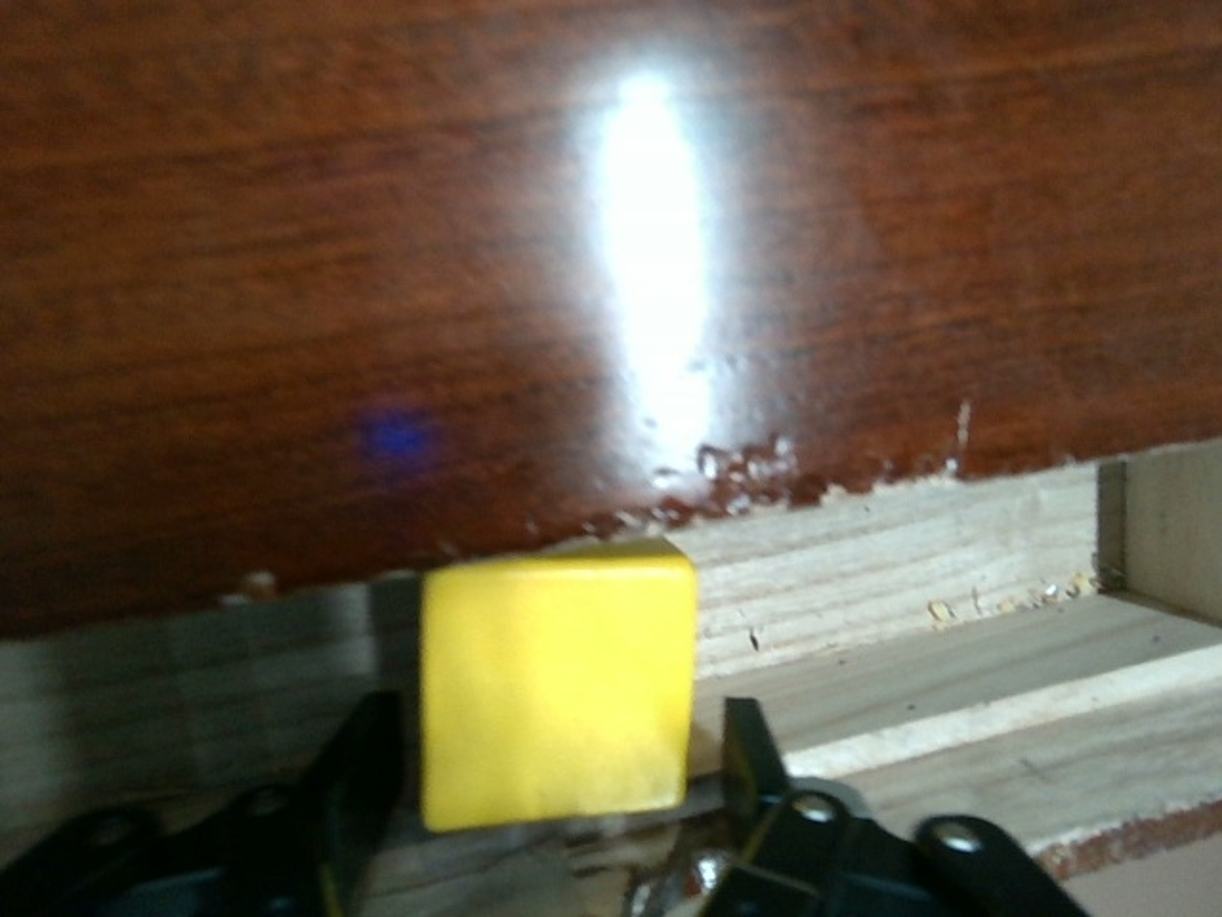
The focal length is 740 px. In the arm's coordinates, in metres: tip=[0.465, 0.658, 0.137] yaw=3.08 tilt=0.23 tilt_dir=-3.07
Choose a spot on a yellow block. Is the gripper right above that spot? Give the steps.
Yellow block: pixel (558, 663)
Spot straight below the gripper: (567, 730)
Error right in the picture ≈ -0.007 m
Error up in the picture ≈ 0.028 m
Picture right, in the arm's axes = (cos(yaw), sin(yaw)) = (cos(3.08), sin(3.08)) = (-0.998, 0.062)
Picture up, in the arm's axes = (-sin(yaw), cos(yaw)) = (-0.062, -0.998)
Move = error right × picture right + error up × picture up = -0.007 × (-0.998, 0.062) + 0.028 × (-0.062, -0.998) = (0.005, -0.028) m
Goal = tip + move = (0.465, 0.658) + (0.005, -0.028) = (0.470, 0.630) m
Distance to move = √(0.005² + (-0.028)²) = 0.028 m
Lined up (within 0.02 m)? 0.028 ≥ 0.02, so no
